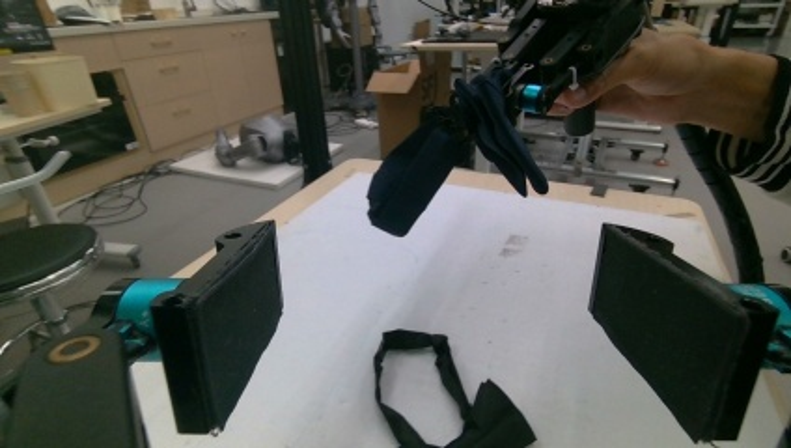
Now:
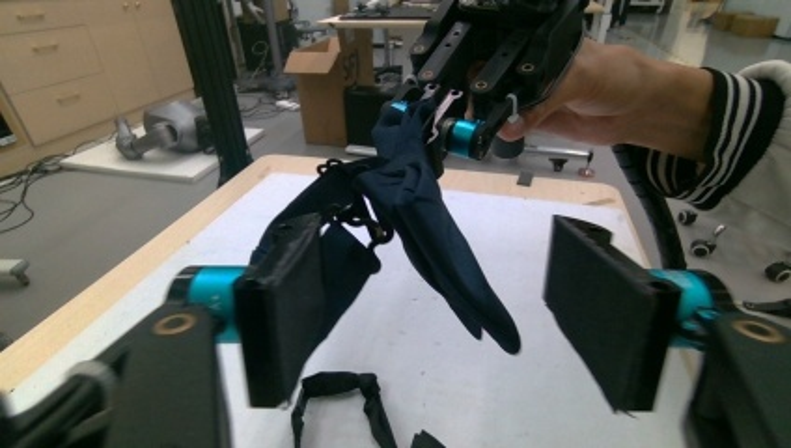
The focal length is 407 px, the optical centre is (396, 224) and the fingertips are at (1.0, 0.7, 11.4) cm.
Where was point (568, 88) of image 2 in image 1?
[625, 68]
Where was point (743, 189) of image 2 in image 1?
out of view
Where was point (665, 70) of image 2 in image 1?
[724, 55]
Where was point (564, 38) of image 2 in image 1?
[621, 27]
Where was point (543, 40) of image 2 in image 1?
[601, 27]
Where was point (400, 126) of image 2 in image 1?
[482, 84]
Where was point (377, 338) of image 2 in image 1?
[450, 309]
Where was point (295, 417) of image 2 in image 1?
[377, 360]
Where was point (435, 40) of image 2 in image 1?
[517, 32]
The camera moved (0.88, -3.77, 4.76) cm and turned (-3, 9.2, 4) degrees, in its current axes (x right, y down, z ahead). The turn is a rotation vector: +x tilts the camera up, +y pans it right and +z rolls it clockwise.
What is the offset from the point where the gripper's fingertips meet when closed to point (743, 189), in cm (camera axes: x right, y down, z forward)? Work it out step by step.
Same point in image 1: out of view, so can't triangulate
Depth ≈ 26.2 cm
Right of the camera ≈ 22.7 cm
Down from the camera ≈ -2.3 cm
Offset = (right, down, depth) − fingertips = (22.7, -2.3, 26.2) − (1.0, 0.7, 11.4) = (21.7, -3.0, 14.8) cm
Is that point where the fingertips would close? no
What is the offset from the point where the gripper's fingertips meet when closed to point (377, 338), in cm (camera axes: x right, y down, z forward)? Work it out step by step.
Same point in image 1: (450, 309)
Lens distortion: small
With the camera's turn undone = (450, 309) rotated by (3, -9.2, -4) degrees = (389, 285)
Parallax in y = 285 − 338 = -53 px
Pixels from centre = 285 − 224 = 61 px
Depth = (focal length × move down − pixels from centre × move ahead) / parallax = (407 × (-3.77) − 61 × 4.76) / (-53) = (-1534.39 − 290.36) / (-53) = -1824.75 / (-53) = 34.4 cm
Right of the camera = (x − centre x) × depth / focal length = (377 − 396) × 34.4 / 407 = -1.6 cm
Down from the camera = (y − centre y) × depth / focal length = (338 − 224) × 34.4 / 407 = 9.6 cm
Offset = (right, down, depth) − fingertips = (-1.6, 9.6, 34.4) − (1.0, 0.7, 11.4) = (-2.6, 8.9, 23.0) cm
Is that point where the fingertips would close? no
